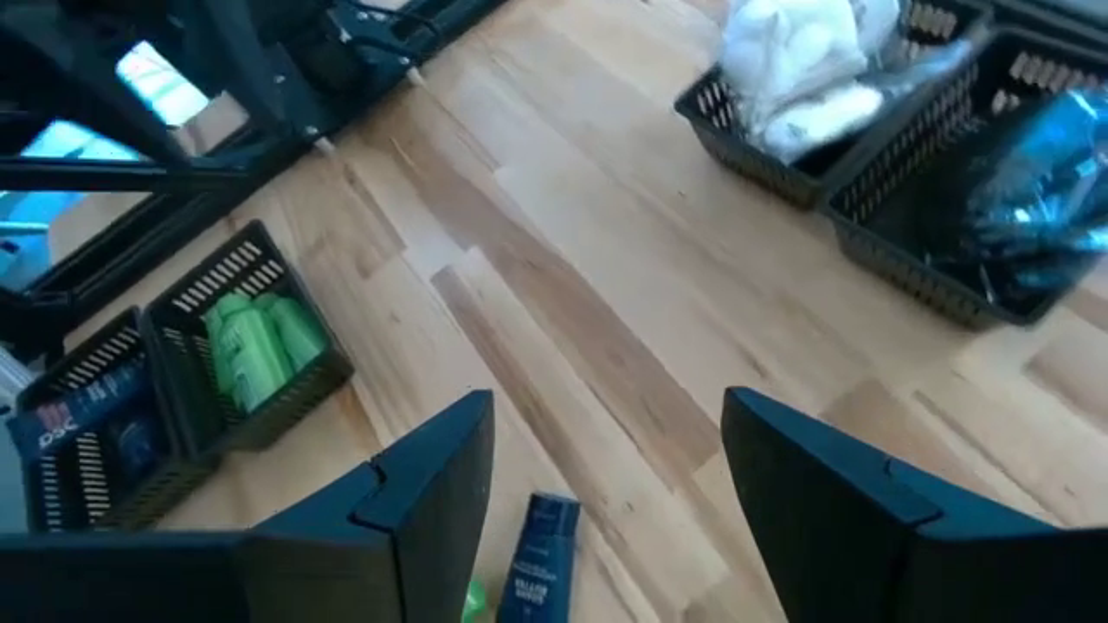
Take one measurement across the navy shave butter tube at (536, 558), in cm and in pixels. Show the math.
Actual size ≈ 3.1 cm
Opposite edges: (515, 557), (572, 562)
Size in pixels = √((572 - 515)² + (562 - 557)²) = 57 px
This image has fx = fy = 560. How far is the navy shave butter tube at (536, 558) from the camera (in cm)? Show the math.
Depth = focal length × actual size / size in pixels = 560 × 3.1 / 57 = 30.5 cm
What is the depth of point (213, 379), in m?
0.418
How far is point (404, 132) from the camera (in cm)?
50.8
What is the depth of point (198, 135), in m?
0.602
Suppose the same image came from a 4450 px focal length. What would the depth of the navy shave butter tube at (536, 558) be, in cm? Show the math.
Depth = focal length × actual size / size in pixels = 4450 × 3.1 / 57 = 242.0 cm
